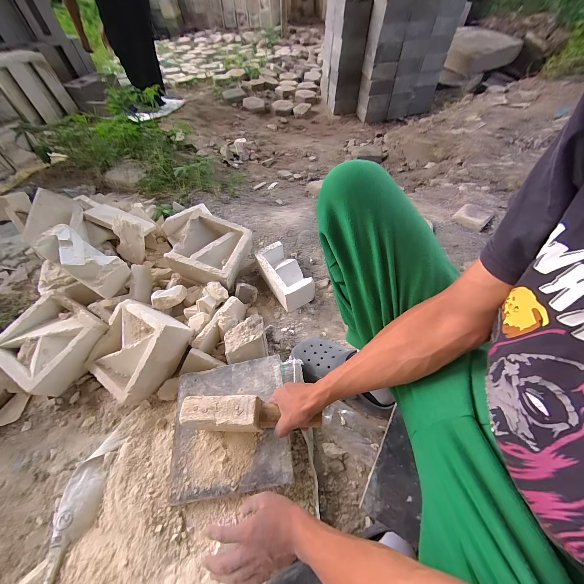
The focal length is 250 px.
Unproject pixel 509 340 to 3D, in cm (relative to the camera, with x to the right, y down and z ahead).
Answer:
(21.3, 4.8, 24.3)

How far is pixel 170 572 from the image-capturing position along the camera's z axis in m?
0.41

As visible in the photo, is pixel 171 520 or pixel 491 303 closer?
pixel 491 303

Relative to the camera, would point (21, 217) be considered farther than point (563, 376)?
Yes

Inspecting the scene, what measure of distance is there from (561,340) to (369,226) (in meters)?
0.23

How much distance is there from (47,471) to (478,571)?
2.539ft

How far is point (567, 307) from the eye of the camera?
190 millimetres

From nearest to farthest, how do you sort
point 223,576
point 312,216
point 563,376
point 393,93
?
point 563,376, point 223,576, point 312,216, point 393,93

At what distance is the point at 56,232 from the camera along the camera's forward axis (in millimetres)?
645

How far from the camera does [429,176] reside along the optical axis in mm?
1323

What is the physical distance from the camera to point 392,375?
0.35 meters

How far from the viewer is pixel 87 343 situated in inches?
24.77

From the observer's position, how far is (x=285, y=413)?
42.7cm

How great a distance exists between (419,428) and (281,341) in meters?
0.43

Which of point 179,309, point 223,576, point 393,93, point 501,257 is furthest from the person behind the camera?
point 393,93

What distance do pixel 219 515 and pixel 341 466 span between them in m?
0.26

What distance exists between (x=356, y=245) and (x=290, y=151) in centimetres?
187.2

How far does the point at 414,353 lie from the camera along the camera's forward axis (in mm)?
328

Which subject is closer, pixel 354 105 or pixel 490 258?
pixel 490 258

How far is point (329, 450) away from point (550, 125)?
1830mm

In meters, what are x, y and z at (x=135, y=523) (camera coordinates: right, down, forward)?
(-0.281, 0.417, 0.448)

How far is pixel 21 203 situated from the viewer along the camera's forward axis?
3.405 ft

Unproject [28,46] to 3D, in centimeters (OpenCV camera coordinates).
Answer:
(-176.8, -164.3, 166.7)
